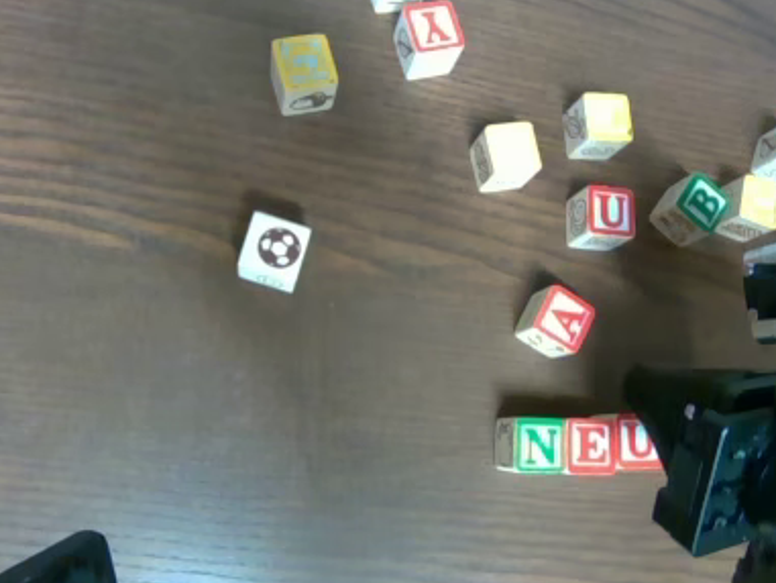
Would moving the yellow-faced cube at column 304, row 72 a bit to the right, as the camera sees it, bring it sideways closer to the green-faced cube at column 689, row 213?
yes
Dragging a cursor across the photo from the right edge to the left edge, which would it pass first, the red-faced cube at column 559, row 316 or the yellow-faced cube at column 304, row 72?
the red-faced cube
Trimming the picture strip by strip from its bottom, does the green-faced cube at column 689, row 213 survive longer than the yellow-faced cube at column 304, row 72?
no
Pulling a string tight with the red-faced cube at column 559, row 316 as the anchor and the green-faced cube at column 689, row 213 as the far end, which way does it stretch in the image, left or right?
right
